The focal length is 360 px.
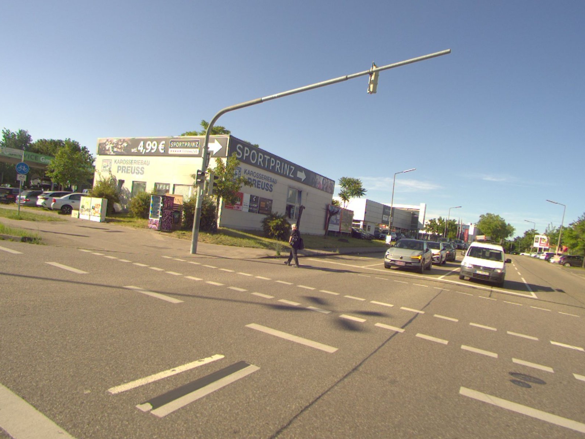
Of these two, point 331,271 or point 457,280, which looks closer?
point 331,271

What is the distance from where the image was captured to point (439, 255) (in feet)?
78.1

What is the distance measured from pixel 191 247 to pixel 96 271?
28.4 ft

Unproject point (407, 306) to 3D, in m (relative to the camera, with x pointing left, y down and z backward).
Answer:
(-2.75, 2.02, -8.75)

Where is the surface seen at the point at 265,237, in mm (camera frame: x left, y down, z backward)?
(1813, 1218, -24581)

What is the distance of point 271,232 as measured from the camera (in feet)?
80.3

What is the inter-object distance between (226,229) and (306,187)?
1253 centimetres

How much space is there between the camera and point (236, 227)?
2567 cm

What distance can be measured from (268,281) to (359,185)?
34.8 metres

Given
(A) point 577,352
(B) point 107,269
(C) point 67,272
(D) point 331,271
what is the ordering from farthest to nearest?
(D) point 331,271 > (B) point 107,269 > (C) point 67,272 > (A) point 577,352

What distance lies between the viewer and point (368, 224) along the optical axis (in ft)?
192

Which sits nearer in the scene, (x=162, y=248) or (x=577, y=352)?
(x=577, y=352)

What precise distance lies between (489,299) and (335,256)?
455 inches

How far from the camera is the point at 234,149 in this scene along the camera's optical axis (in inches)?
965

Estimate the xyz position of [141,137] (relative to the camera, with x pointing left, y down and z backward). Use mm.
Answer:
(12071, -6277, -28508)

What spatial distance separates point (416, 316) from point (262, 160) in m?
21.2

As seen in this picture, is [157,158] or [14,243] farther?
[157,158]

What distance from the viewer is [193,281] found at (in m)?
8.55

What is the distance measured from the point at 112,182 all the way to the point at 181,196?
1045cm

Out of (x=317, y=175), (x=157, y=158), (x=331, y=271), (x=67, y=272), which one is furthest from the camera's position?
(x=317, y=175)

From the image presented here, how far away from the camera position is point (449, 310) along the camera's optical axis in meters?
9.05

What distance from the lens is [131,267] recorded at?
947 cm

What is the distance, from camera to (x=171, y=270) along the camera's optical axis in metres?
9.87
